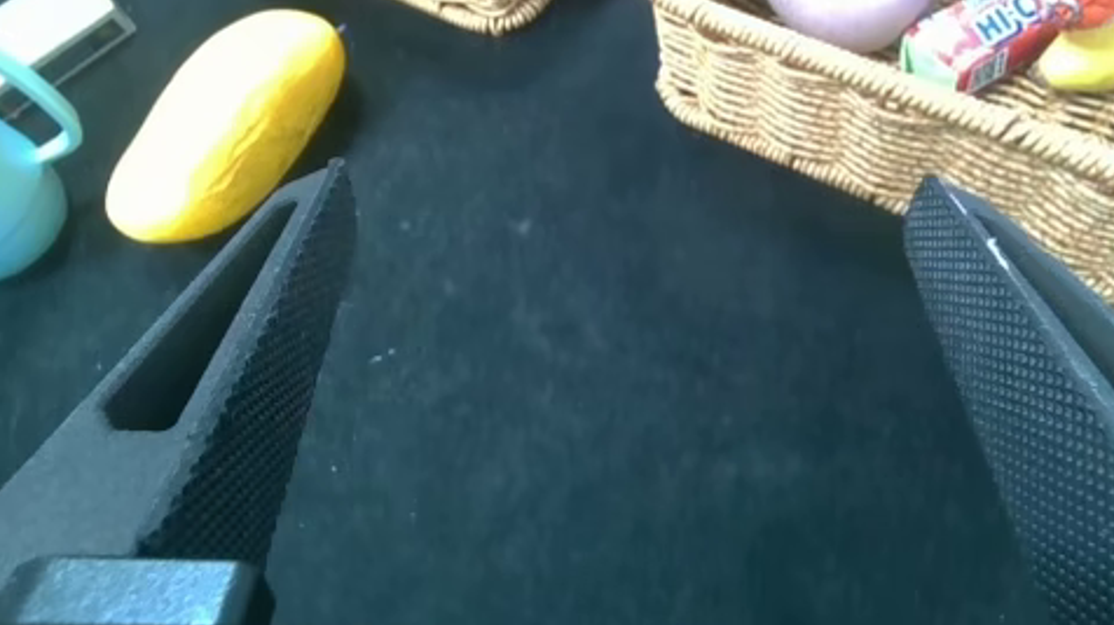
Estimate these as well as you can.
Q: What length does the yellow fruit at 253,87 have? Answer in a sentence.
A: I'd put the yellow fruit at 253,87 at 11.4 cm.
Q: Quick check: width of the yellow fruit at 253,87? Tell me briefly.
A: Just about 5.7 cm.
